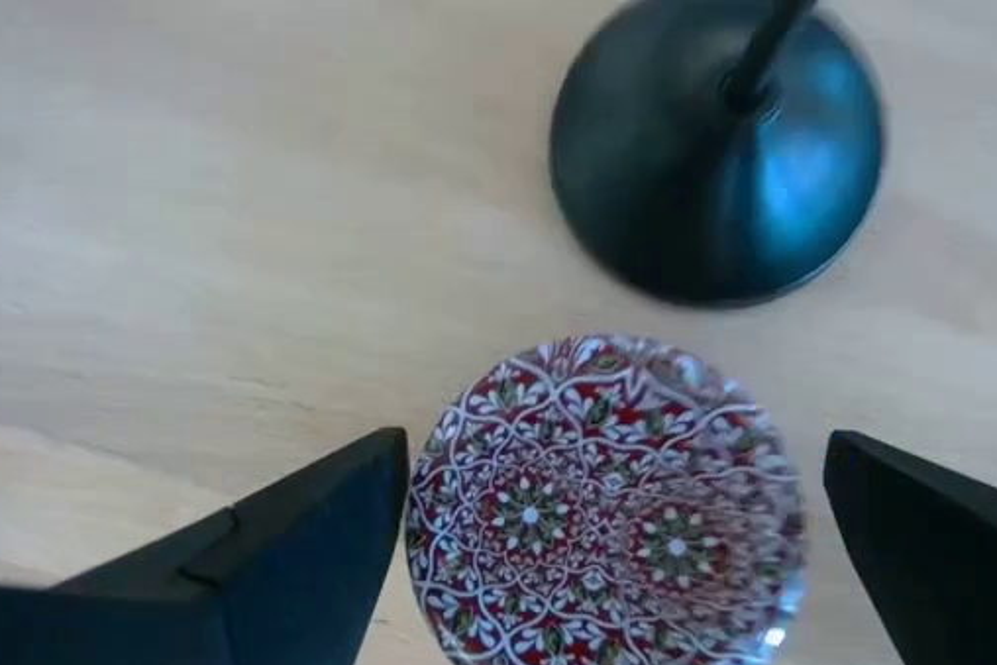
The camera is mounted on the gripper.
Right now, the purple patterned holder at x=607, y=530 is 1.5 cm from the gripper tips.
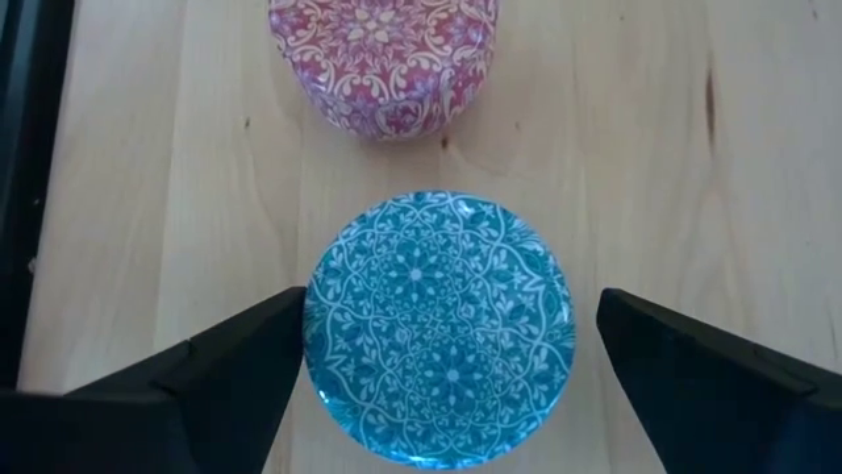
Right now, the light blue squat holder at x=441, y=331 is 1.6 cm from the gripper tips.
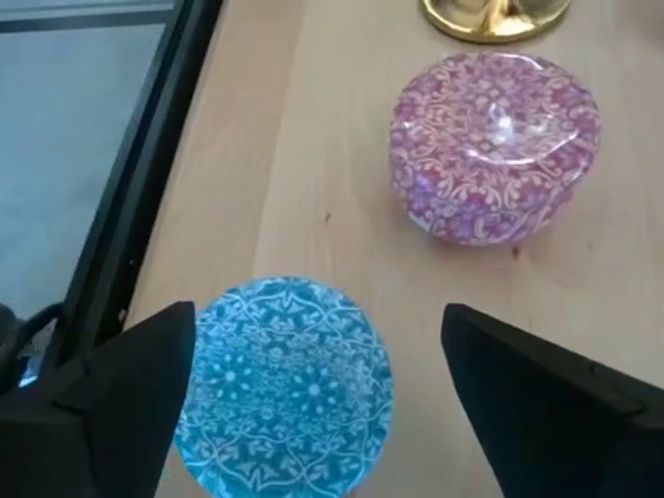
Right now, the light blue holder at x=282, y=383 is 1.9 cm from the gripper tips.
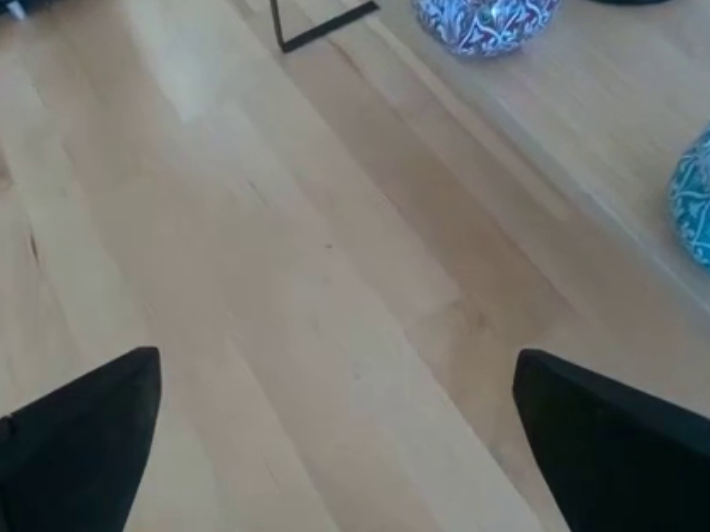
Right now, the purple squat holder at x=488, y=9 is 17.4 cm from the gripper tips.
